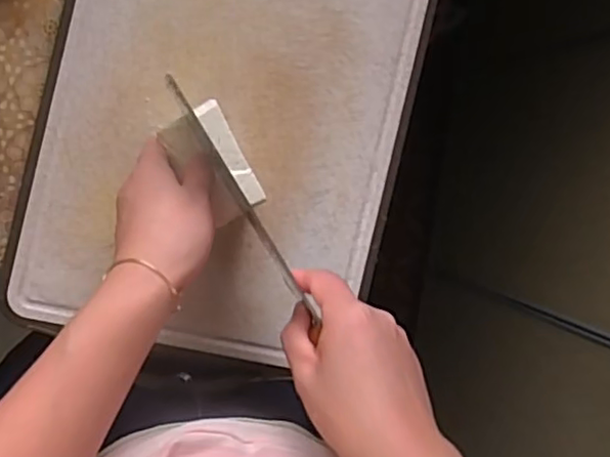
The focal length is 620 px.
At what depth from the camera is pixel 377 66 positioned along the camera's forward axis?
1.742ft

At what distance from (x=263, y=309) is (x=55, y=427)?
246 mm

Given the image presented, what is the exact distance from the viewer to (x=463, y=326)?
4.071 feet

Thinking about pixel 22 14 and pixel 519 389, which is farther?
pixel 519 389

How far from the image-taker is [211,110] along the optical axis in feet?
1.408

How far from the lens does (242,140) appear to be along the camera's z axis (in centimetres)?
50.9

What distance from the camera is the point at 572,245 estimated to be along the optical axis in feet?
3.136

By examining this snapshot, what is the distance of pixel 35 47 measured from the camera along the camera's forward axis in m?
0.476

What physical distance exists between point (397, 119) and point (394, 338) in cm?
22.3

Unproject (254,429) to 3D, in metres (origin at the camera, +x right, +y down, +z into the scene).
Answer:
(-0.034, 0.127, 0.415)

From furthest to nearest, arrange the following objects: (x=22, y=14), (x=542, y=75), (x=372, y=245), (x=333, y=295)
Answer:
(x=542, y=75) → (x=372, y=245) → (x=22, y=14) → (x=333, y=295)

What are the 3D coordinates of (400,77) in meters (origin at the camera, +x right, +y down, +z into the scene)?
(0.080, -0.129, 0.536)

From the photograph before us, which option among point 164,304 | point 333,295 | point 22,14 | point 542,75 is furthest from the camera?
point 542,75

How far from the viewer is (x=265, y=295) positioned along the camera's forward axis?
53.6cm

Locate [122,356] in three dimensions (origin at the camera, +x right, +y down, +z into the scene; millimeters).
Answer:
(-99, 69, 336)

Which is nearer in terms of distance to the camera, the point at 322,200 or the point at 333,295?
the point at 333,295

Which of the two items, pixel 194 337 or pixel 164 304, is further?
pixel 194 337

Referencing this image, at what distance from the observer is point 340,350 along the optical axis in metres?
0.369

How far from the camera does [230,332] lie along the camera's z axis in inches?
20.80

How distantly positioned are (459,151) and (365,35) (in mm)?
751

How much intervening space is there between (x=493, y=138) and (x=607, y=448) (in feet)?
1.677

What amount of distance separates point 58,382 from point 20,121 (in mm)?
258

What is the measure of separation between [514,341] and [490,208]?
22.3 centimetres
